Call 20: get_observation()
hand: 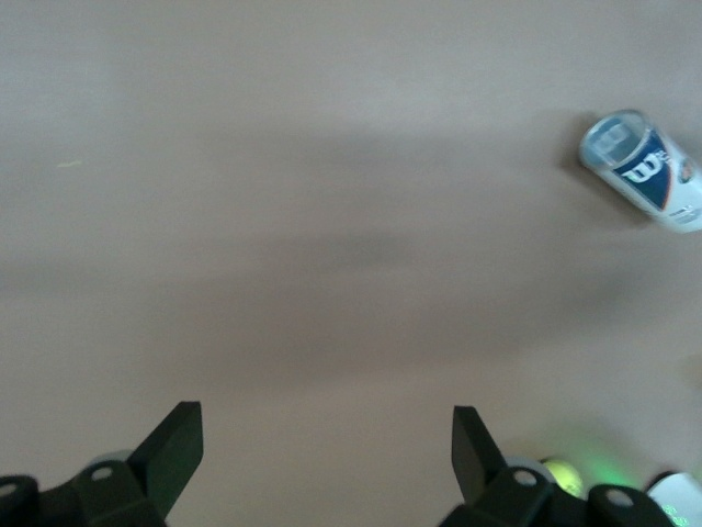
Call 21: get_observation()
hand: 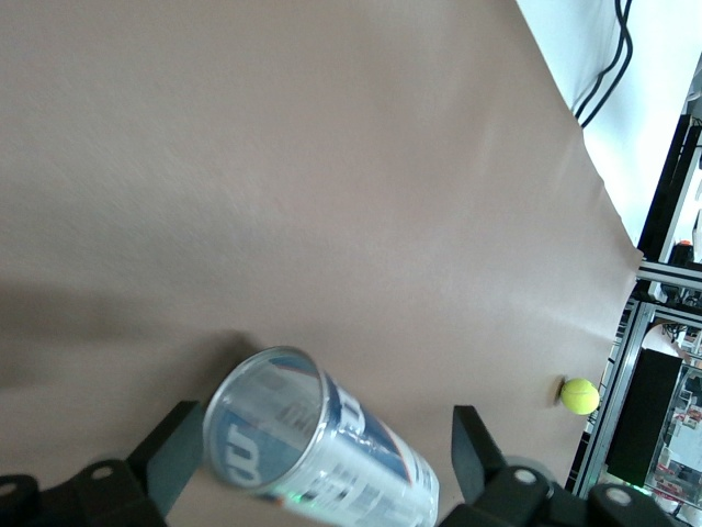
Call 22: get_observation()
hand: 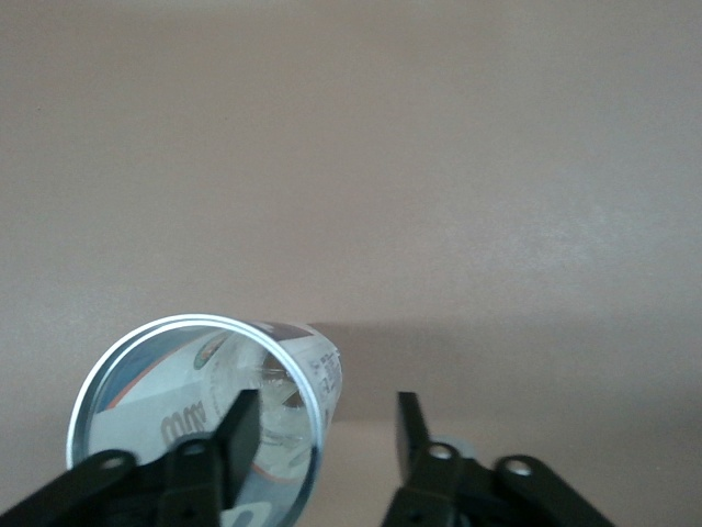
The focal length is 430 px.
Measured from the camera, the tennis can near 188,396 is 208 millimeters away.
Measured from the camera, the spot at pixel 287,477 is 173 millimeters away.
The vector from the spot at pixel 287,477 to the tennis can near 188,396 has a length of 68 millimeters.
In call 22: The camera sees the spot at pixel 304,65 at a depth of 361 millimeters.
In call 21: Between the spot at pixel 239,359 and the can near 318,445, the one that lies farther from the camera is the spot at pixel 239,359.
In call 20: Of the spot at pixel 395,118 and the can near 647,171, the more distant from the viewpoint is the can near 647,171.
